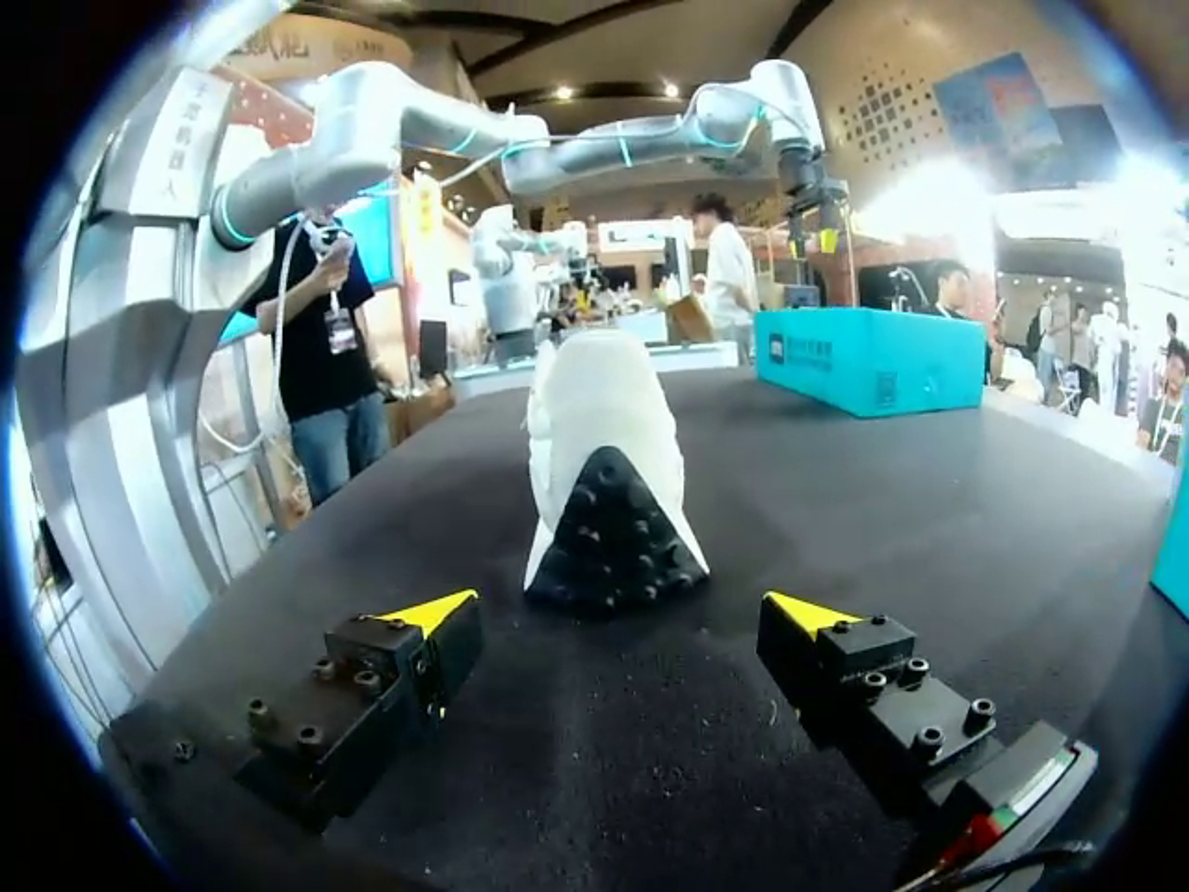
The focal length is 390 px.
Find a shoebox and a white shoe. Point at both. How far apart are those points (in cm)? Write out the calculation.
Shoebox: pixel (877, 363), depth ≈ 40.4 cm
White shoe: pixel (614, 547), depth ≈ 15.7 cm
Gap across the image ≈ 36.0 cm
Depth gap = 40.4 - 15.7 = 24.7 cm
Straight-line distance = √(gap across the image² + depth gap²) = √(36.0² + 24.7²) = 43.7 cm
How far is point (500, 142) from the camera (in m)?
0.51
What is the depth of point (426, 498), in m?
0.33
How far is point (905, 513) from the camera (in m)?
0.22
